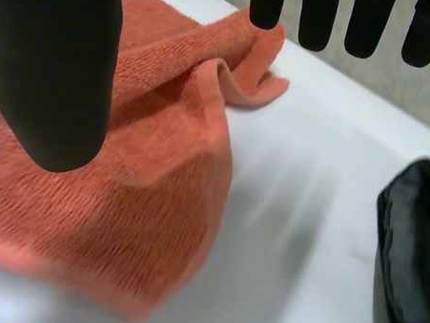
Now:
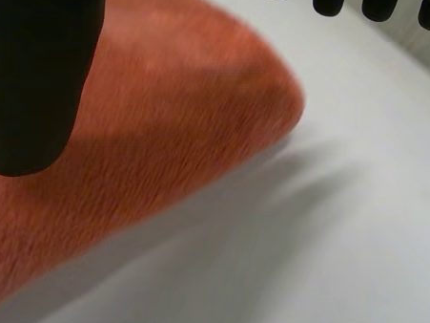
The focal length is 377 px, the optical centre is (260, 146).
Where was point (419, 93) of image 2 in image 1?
[181, 2]
